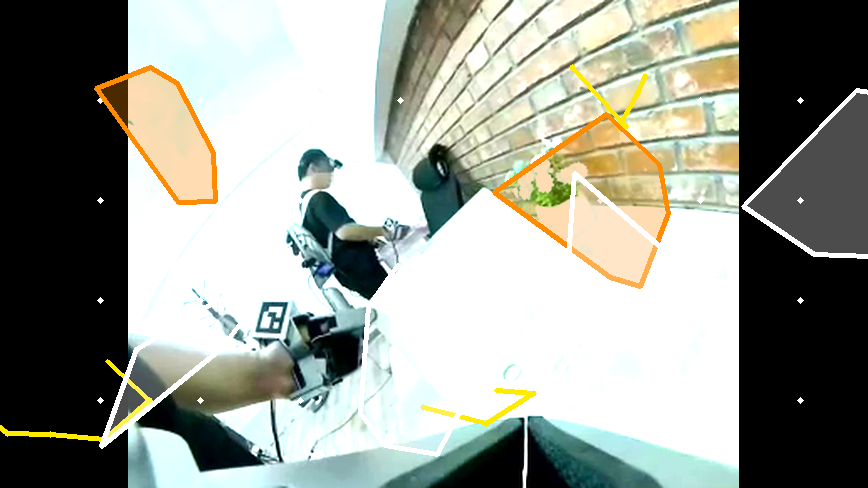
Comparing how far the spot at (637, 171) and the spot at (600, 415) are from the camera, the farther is the spot at (637, 171).
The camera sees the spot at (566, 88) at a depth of 44 centimetres.
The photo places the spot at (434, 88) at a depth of 94 centimetres.
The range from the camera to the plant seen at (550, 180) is 43 centimetres.
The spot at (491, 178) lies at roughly 99 centimetres from the camera.
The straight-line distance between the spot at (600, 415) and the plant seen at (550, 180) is 39 centimetres.
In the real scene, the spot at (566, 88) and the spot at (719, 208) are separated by 37 centimetres, point to point.
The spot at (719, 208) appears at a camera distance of 25 centimetres.
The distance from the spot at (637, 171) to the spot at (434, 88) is 80 centimetres.
